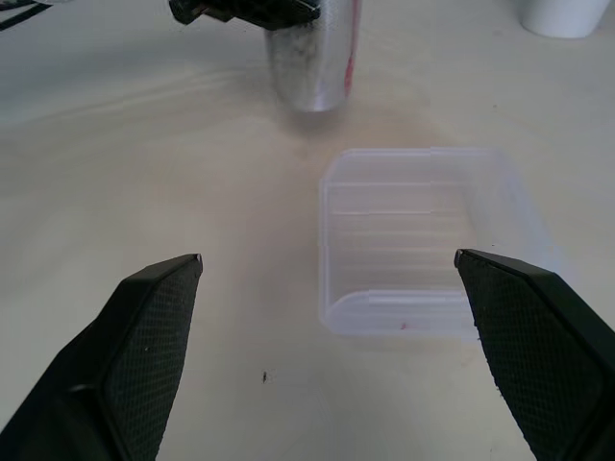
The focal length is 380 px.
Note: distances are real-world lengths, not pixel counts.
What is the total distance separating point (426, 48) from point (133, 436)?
1.515ft

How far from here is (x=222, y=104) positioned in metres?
0.34

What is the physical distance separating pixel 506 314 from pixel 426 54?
1.328 feet

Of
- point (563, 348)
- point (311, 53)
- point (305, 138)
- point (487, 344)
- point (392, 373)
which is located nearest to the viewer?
point (563, 348)

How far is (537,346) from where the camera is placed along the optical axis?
6.9 centimetres

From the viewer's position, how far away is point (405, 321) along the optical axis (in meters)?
0.19

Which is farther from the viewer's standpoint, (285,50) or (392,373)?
(285,50)

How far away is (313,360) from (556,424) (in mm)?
124

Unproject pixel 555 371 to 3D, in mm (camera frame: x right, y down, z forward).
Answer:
(43, 24, 65)

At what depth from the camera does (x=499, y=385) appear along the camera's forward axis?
0.08 meters

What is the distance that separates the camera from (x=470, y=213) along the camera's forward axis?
0.25 metres

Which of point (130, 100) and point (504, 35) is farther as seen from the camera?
point (504, 35)

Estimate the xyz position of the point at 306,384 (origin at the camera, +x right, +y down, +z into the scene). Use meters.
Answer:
(0.001, 0.069, 0.168)

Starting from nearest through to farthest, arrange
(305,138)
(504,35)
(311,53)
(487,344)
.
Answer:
(487,344) < (311,53) < (305,138) < (504,35)

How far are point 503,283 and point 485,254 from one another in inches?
0.59

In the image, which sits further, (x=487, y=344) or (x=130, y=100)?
(x=130, y=100)

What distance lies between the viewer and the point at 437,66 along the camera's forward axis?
15.50 inches

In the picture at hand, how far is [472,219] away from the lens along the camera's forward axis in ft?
0.81

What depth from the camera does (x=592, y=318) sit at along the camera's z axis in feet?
0.21

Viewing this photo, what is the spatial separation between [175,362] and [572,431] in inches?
2.90

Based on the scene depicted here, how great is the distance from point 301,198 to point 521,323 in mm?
197

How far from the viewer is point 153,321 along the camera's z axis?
0.07 meters

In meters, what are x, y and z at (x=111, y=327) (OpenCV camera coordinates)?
(-0.032, 0.016, 0.064)
